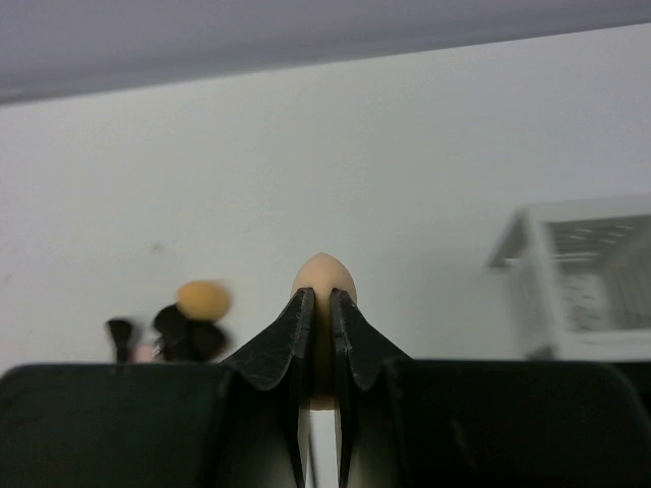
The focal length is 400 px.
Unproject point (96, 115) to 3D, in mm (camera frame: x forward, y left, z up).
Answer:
(571, 325, 183)

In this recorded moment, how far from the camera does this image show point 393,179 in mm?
447

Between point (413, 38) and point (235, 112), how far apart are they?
0.849 ft

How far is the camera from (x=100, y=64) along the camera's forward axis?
1.951 ft

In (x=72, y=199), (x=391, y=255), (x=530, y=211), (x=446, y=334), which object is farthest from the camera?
(x=72, y=199)

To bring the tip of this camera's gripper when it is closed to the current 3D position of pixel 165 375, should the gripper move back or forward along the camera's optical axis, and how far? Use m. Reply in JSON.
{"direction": "back", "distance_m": 0.115}

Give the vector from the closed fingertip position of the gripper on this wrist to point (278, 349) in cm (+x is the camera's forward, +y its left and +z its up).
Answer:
(-6.0, 1.0, -0.3)

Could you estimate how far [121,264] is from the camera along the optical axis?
0.46 meters

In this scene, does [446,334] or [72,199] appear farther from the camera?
[72,199]

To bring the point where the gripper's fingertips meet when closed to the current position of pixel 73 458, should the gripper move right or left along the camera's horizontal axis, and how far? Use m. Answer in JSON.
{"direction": "left", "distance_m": 0.018}

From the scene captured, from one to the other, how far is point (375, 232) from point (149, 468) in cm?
40.1

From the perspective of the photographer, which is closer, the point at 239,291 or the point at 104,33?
the point at 239,291

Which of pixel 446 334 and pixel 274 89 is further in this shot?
pixel 274 89

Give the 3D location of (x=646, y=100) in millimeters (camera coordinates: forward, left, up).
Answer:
(437, -358, 157)

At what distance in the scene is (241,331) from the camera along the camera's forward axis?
40.1 centimetres

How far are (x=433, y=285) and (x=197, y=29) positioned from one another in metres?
0.45

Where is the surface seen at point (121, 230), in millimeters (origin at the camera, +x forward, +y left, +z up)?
(477, 240, 15)

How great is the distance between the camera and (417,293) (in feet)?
1.28

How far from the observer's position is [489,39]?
0.52m

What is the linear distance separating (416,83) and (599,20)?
246mm

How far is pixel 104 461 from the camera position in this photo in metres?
0.03

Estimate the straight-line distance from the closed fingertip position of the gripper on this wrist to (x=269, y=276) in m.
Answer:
0.28

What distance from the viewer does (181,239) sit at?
0.46 m

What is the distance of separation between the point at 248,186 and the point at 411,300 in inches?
8.99

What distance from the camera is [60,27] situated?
1.761ft

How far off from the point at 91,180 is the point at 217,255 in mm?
223

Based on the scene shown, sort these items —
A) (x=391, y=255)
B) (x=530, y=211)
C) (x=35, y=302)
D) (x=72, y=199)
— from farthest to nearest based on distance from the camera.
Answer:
1. (x=72, y=199)
2. (x=35, y=302)
3. (x=391, y=255)
4. (x=530, y=211)
